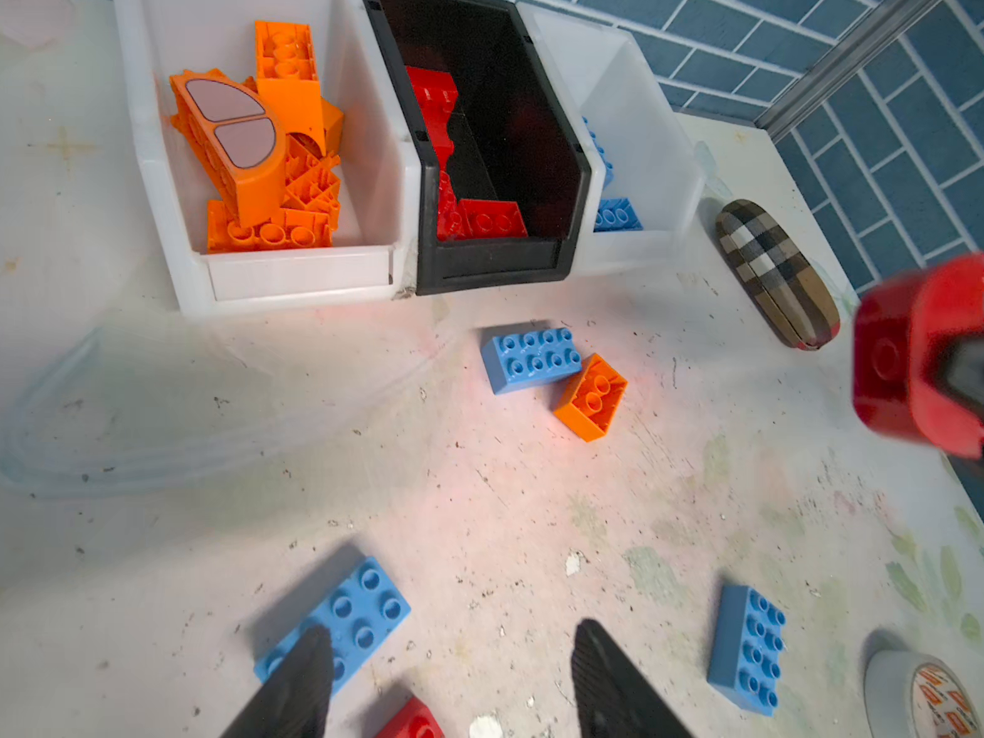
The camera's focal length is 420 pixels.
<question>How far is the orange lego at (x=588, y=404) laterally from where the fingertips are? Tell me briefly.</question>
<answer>3.7 inches to the right.</answer>
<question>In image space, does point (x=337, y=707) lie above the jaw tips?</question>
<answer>No.</answer>
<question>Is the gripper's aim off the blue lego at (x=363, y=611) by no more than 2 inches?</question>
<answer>No.</answer>
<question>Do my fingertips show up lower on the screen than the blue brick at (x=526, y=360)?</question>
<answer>Yes.</answer>
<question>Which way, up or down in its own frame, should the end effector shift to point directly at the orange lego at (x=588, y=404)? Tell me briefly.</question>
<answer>You'd move down.</answer>
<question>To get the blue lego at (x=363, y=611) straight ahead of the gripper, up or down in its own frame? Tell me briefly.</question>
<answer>Go down.</answer>
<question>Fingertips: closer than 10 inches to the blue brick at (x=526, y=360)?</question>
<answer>Yes.</answer>
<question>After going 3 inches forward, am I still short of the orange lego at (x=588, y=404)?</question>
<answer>Yes.</answer>
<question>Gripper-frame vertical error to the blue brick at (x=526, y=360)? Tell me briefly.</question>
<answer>It's 0.9 inches down in the gripper's frame.</answer>
